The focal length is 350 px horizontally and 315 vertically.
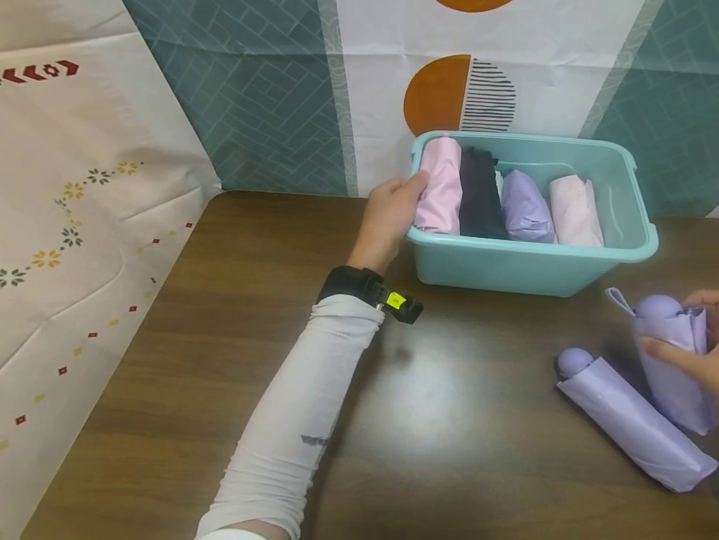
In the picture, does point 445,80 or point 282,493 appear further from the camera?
point 445,80

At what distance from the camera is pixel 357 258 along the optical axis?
0.35m

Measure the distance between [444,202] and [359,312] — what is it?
177mm

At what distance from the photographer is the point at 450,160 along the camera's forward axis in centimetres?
42.0

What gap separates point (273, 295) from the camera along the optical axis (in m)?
0.56

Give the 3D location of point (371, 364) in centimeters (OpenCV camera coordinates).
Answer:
(1.6, 14.0, 47.3)

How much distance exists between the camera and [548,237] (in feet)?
1.25

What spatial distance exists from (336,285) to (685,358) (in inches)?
13.94

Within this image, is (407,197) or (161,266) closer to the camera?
(407,197)

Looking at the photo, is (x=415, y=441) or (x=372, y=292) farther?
(x=415, y=441)

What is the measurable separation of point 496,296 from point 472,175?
0.643ft

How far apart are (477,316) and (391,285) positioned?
0.14m

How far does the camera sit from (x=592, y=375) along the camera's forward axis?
0.38m

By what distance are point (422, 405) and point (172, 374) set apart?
0.33 metres

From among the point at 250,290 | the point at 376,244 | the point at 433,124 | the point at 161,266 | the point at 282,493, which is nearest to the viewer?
the point at 282,493

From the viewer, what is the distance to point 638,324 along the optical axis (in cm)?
35.4

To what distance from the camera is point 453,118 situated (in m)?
0.49

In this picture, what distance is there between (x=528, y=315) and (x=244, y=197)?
0.53 meters

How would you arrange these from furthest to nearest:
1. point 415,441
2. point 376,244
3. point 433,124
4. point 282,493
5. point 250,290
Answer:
point 250,290 → point 433,124 → point 415,441 → point 376,244 → point 282,493

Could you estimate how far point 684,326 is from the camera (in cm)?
32.1

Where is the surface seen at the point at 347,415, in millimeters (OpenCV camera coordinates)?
(-14, 200, 442)

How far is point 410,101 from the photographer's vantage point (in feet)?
1.59

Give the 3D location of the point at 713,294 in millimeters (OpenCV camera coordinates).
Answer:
(364, 28, 322)
